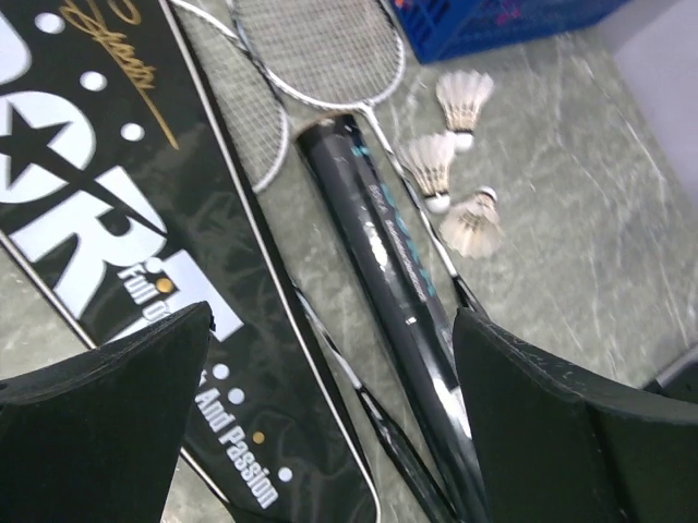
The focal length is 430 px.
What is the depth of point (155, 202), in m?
0.367
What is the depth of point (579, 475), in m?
0.068
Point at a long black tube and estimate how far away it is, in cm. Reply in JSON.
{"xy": [408, 309], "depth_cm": 38.0}
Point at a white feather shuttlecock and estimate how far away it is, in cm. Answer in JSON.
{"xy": [428, 155], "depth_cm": 44.0}
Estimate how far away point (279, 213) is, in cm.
42.8
